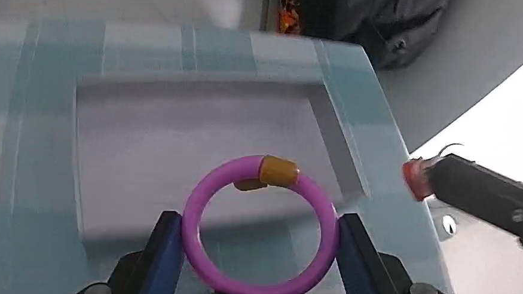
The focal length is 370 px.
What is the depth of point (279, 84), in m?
0.27
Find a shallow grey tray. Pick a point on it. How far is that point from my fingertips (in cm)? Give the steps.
Where the fingertips would meet: pixel (258, 229), depth ≈ 13.1 cm
Shallow grey tray: pixel (147, 137), depth ≈ 26.6 cm
Ahead = object depth - fingertip depth = 26.6 - 13.1 = 13.5 cm
Right of the fingertips ≈ -8.2 cm
Down from the fingertips ≈ -3.2 cm
Total distance = sqrt(ahead^2 + right^2 + down^2) = sqrt(13.5^2 + (-8.2)^2 + (-3.2)^2) = 16.1 cm
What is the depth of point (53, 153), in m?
0.23
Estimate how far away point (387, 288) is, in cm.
7.7
